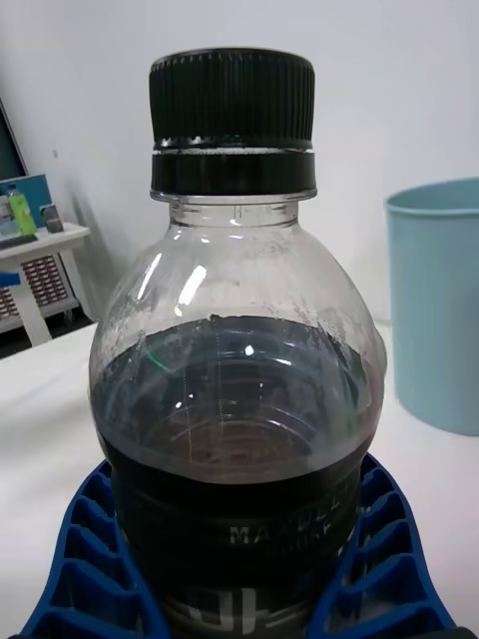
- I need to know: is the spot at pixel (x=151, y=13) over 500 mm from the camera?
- yes
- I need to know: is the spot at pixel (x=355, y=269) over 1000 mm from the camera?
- no
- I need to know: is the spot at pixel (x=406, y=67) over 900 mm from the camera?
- no
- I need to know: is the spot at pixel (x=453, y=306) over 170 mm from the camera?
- yes
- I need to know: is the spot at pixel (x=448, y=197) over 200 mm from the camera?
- yes
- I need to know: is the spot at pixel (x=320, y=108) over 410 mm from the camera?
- yes
